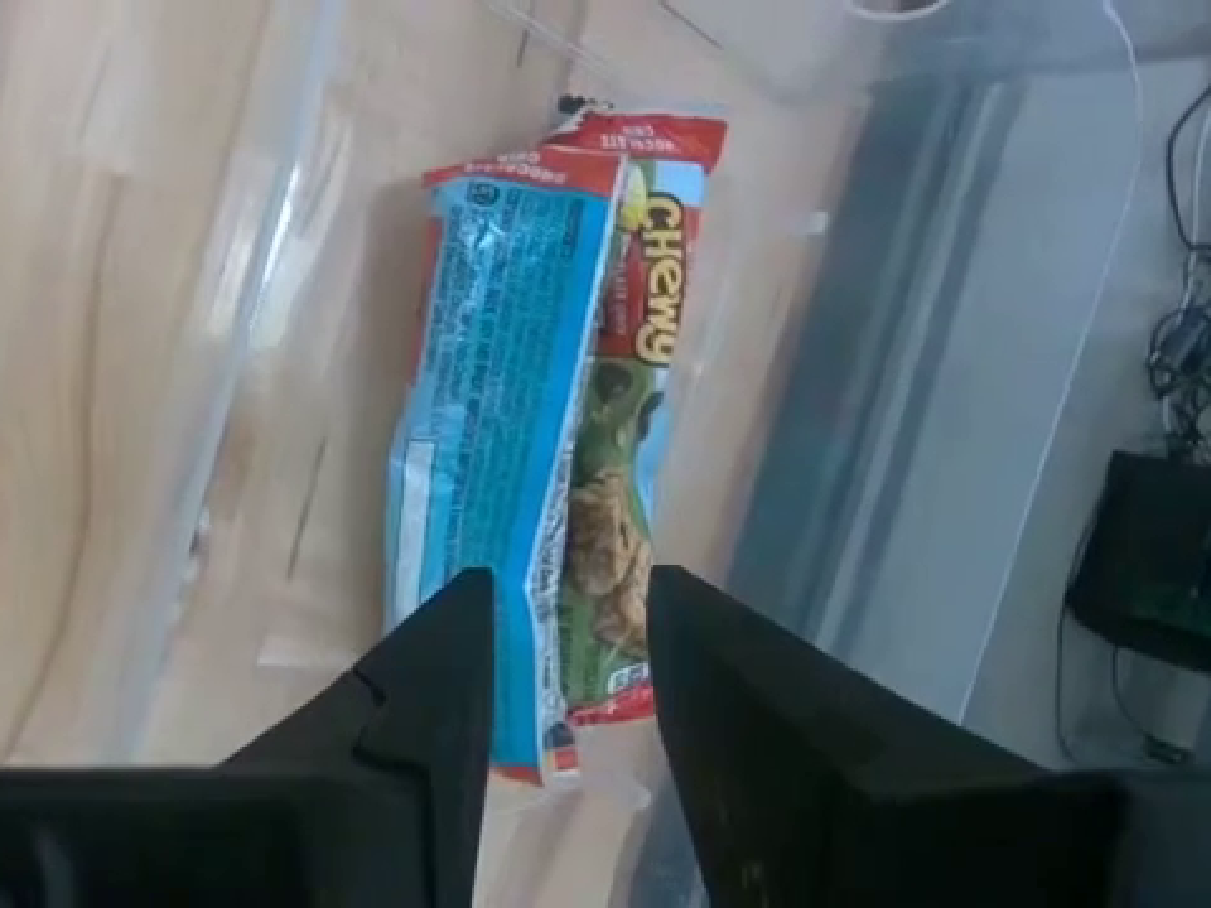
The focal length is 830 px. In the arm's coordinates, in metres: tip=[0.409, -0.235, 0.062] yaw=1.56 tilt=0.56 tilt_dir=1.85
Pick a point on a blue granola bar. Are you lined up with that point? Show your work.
Blue granola bar: at (490, 402)
Spot straight below the gripper: (408, 508)
Offset right in the picture: about 0.014 m
Offset up in the picture: about 0.020 m
Picture right, in the arm's axes = (cos(yaw), sin(yaw)) = (cos(1.56), sin(1.56)) = (0.011, 1.000)
Picture up, in the arm's axes = (-sin(yaw), cos(yaw)) = (-1.000, 0.011)
Move = offset right * picture right + offset up * picture up = 0.014 * (0.011, 1.000) + 0.020 * (-1.000, 0.011) = (-0.020, 0.014) m
Goal = tip + move = (0.409, -0.235) + (-0.020, 0.014) = (0.389, -0.221) m
Length of the move = sqrt((-0.020)^2 + 0.014^2) = 0.024 m
Lined up (within 0.02 m)? 0.024 >= 0.02, so no
